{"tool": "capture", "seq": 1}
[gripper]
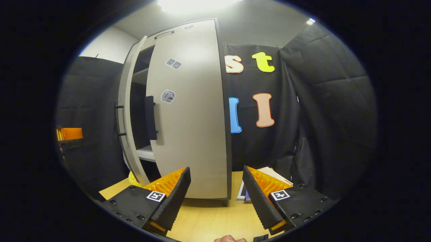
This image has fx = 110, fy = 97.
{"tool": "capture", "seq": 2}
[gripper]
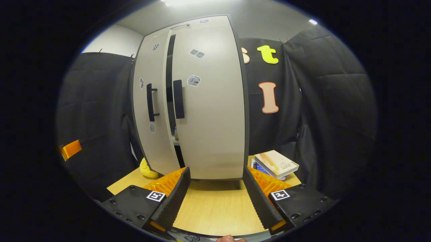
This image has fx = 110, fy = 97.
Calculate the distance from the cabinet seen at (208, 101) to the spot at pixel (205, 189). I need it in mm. Approximately 482 millimeters
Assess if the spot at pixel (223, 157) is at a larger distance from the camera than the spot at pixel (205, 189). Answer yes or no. No
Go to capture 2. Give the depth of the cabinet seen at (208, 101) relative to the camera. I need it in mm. Approximately 321 millimeters
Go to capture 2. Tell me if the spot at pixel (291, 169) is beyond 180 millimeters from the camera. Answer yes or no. Yes
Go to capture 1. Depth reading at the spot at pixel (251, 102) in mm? Approximately 755 millimeters
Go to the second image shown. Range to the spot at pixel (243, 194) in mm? Approximately 390 millimeters
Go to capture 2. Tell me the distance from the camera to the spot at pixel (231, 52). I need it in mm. Approximately 282 millimeters
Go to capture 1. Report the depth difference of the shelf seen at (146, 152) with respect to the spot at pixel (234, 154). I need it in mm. Approximately -327 millimeters
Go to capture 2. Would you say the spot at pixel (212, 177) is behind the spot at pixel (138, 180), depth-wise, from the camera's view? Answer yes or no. No
